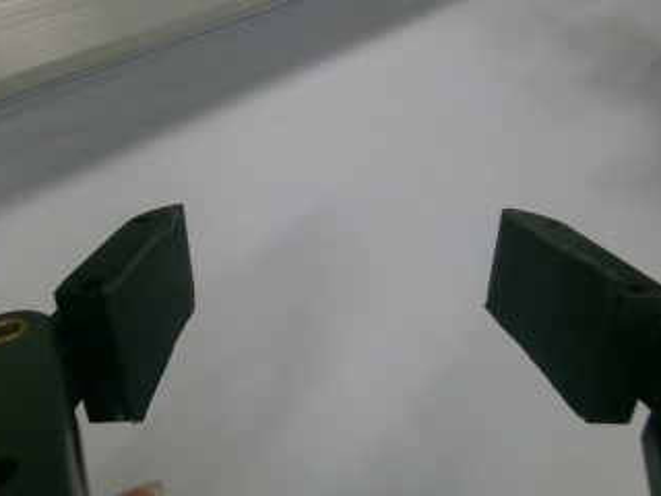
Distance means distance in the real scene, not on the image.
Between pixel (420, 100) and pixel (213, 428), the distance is 7.7 inches.
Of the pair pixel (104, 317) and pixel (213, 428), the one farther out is pixel (213, 428).
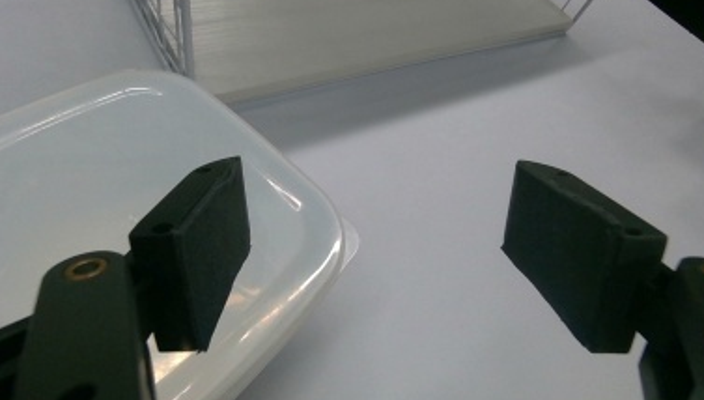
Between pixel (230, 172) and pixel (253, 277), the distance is 4.2 inches.
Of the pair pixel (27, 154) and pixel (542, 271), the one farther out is pixel (27, 154).
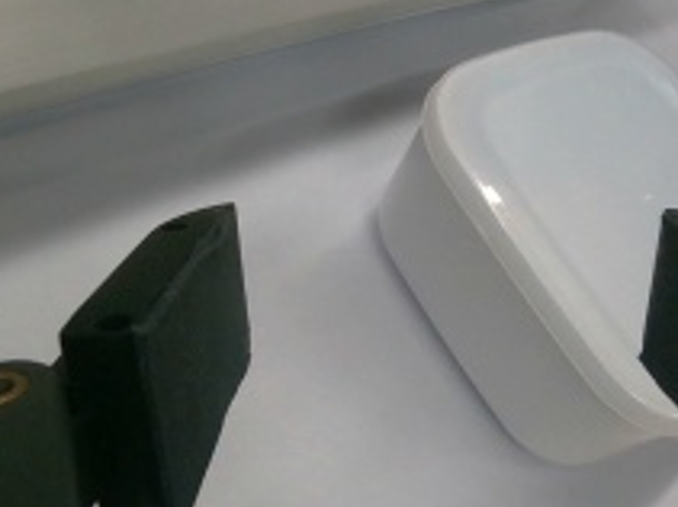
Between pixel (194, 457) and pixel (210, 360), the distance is 0.5 inches.
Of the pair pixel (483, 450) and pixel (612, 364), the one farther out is pixel (483, 450).
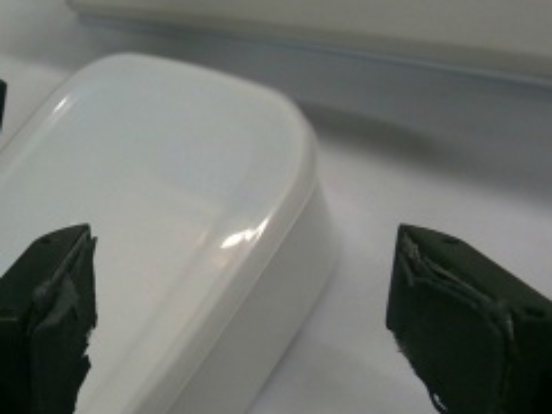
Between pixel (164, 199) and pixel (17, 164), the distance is 2.7 inches.
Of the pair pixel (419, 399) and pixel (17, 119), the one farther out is pixel (17, 119).
